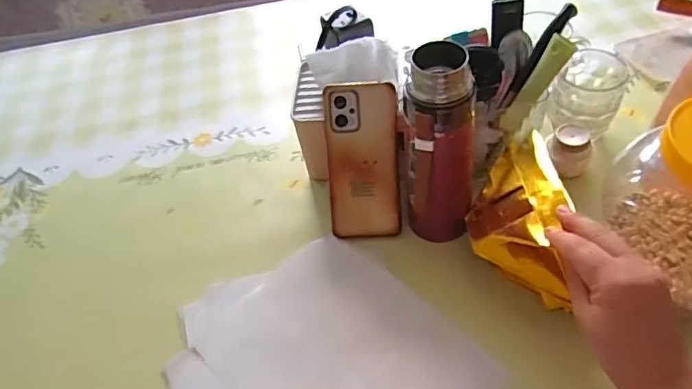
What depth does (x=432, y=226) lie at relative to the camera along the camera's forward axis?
57.8 cm

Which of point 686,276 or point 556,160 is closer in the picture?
point 686,276

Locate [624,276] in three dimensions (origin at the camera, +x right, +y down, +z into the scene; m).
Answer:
(0.196, 0.058, 0.376)

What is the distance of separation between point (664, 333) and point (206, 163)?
541 millimetres

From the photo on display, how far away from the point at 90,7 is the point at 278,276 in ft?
3.48

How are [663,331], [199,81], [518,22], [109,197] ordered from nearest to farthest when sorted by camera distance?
[663,331] → [518,22] → [109,197] → [199,81]

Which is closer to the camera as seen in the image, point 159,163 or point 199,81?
point 159,163

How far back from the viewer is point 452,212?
569 mm

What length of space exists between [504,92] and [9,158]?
2.154 feet

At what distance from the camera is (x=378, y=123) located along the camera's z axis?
568 millimetres

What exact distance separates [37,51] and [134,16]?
1.391 ft

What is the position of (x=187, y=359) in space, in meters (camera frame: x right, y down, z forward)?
(-0.148, 0.155, 0.522)

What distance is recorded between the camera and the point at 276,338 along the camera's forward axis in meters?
0.54

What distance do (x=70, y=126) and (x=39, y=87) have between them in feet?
0.46

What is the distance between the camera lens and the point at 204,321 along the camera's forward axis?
0.55 metres

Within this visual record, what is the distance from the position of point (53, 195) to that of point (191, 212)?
0.20m

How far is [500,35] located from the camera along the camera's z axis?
0.59m

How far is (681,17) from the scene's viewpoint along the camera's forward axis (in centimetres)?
76.0

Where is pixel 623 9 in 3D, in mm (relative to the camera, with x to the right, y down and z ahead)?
(410, -272, 791)

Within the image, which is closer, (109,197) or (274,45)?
(109,197)

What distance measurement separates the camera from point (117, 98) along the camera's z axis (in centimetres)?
83.3

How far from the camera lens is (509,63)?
23.27 inches

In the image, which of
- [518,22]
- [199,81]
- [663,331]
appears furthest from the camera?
[199,81]
